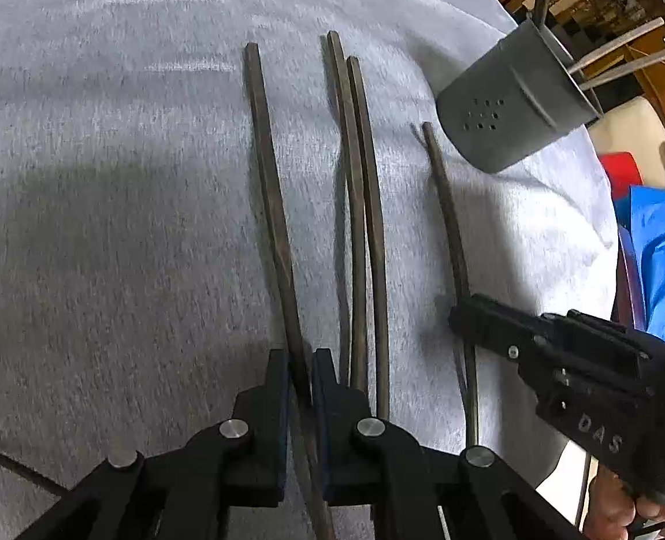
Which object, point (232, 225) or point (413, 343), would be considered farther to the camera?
point (413, 343)

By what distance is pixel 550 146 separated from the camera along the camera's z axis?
0.333 m

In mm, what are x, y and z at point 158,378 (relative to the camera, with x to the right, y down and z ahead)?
(-59, 38, 108)

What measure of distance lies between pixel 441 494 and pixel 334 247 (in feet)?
0.365

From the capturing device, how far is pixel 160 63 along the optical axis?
138mm

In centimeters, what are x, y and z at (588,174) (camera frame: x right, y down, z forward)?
(35.3, -12.7, 38.0)

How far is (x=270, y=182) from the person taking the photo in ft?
0.485

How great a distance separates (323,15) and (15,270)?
24.0 cm

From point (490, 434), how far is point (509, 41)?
0.768 ft

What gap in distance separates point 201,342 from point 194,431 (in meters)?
0.033

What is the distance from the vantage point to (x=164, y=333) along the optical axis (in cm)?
11.3

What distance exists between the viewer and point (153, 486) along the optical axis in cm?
5.7

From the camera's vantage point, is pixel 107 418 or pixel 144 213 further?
pixel 144 213

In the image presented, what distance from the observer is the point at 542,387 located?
4.43 inches

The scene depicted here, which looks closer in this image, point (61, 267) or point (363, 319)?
point (61, 267)

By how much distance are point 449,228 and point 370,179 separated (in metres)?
0.059

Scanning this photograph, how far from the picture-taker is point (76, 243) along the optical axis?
10.5 centimetres

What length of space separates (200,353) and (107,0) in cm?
20.5

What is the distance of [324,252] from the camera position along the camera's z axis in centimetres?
15.3

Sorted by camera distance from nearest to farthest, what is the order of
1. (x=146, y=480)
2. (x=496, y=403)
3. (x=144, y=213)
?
1. (x=146, y=480)
2. (x=144, y=213)
3. (x=496, y=403)

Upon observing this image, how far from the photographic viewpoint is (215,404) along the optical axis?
11.5cm

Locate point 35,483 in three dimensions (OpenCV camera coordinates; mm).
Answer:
(-98, 74, 72)

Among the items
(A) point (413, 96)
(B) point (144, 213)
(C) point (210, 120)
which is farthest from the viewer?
(A) point (413, 96)
